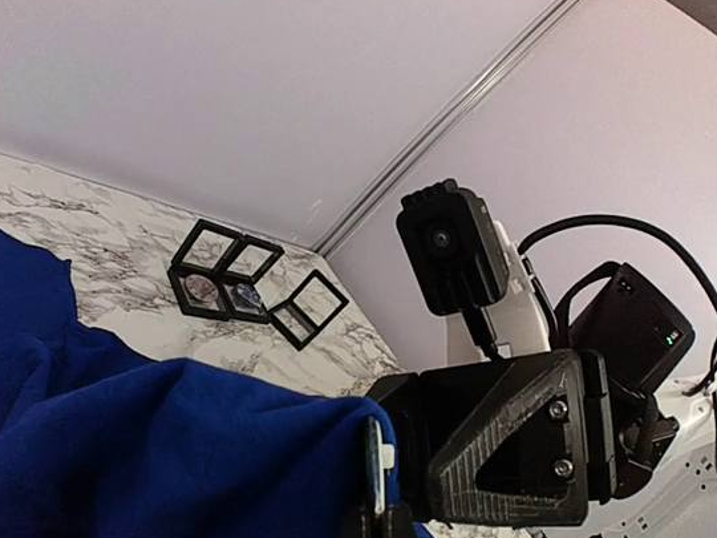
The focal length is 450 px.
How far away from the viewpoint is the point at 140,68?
477 millimetres

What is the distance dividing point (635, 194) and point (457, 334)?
26.77 inches

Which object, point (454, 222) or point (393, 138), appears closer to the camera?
point (454, 222)

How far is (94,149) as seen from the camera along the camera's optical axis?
0.516 meters

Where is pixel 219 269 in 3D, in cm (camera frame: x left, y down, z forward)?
(17.5, -0.1, 54.7)

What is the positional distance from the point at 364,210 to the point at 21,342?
0.750 metres

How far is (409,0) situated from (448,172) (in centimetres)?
36.1

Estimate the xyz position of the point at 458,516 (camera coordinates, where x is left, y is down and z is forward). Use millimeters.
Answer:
(-25, 63, 100)

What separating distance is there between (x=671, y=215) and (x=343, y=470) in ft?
2.607

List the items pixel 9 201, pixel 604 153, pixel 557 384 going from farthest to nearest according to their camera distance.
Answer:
pixel 604 153, pixel 9 201, pixel 557 384

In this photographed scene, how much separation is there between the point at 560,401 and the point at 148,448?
13.4 cm

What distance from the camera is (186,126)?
23.04 inches

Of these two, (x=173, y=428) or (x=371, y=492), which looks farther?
(x=173, y=428)

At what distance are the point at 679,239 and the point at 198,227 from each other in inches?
29.58

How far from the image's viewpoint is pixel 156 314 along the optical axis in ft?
1.423

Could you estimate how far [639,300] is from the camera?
0.202 meters

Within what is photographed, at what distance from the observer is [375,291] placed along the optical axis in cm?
91.8

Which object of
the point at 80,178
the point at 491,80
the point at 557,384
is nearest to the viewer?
the point at 557,384

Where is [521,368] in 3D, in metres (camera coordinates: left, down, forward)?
(-0.055, 0.034, 0.143)

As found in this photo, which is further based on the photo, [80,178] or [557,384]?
[80,178]

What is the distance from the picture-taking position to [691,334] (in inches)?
7.56

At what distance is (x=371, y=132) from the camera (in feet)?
2.683

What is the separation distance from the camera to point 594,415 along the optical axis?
0.502 ft
